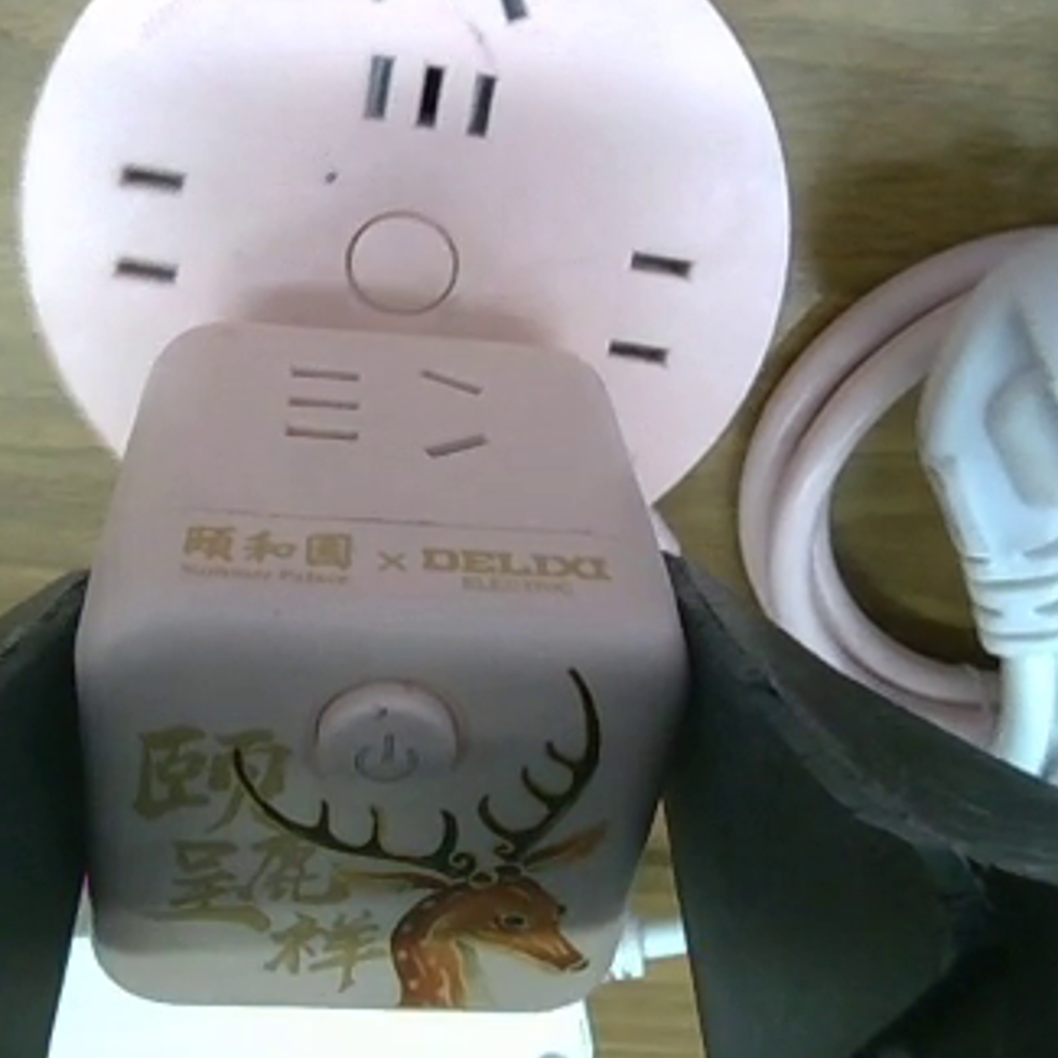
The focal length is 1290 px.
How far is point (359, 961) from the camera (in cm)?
13.2
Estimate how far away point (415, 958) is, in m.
0.133
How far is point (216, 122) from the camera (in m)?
0.160
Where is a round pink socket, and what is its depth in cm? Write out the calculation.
Pixel: (392, 92)
Opposite edges: (33, 129), (786, 197)
Size in pixels = sqrt((786 - 33)^2 + (197 - 129)^2) = 756 px
True size ≈ 9.5 cm
Depth = focal length * true size / size in pixels = 1290 * 9.5 / 756 = 16.2 cm
